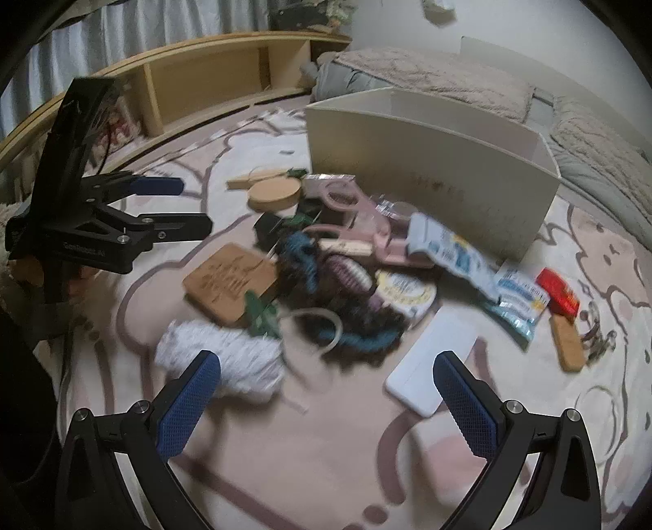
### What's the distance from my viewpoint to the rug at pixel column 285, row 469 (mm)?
109 mm

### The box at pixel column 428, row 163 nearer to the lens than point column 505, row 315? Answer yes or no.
No

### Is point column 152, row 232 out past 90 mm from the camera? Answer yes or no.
Yes

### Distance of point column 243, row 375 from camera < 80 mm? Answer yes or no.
No

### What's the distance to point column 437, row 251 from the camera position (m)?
0.182 m

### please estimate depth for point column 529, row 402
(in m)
0.124 m

